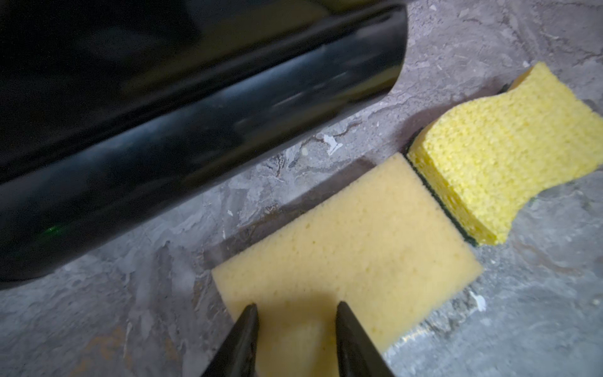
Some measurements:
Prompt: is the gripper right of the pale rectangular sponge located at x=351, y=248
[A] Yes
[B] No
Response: [B] No

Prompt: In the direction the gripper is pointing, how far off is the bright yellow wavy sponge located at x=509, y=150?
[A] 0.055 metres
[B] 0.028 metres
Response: [A] 0.055 metres

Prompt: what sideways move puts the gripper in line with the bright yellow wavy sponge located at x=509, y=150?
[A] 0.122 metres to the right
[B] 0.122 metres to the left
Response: [A] 0.122 metres to the right

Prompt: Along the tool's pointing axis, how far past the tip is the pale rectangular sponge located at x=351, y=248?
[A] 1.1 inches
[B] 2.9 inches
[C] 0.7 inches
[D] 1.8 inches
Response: [C] 0.7 inches

